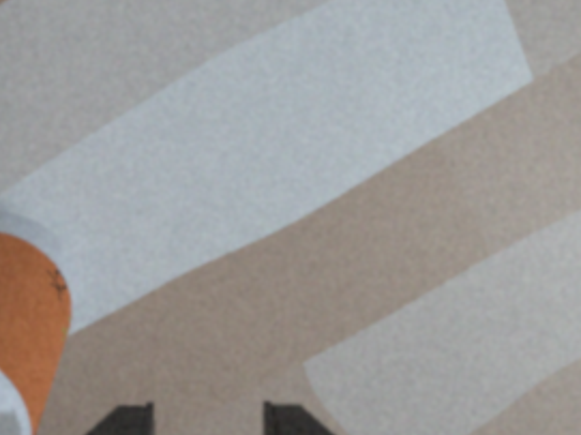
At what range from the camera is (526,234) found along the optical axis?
257 mm

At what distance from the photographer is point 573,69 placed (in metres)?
0.24

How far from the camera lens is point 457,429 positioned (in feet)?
0.92

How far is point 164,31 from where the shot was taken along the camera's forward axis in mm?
226

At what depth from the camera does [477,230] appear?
0.26 m

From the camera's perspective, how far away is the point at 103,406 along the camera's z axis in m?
0.26

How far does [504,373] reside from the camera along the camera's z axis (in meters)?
0.27

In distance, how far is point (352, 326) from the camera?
0.861 ft

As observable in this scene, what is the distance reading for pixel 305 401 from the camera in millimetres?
270
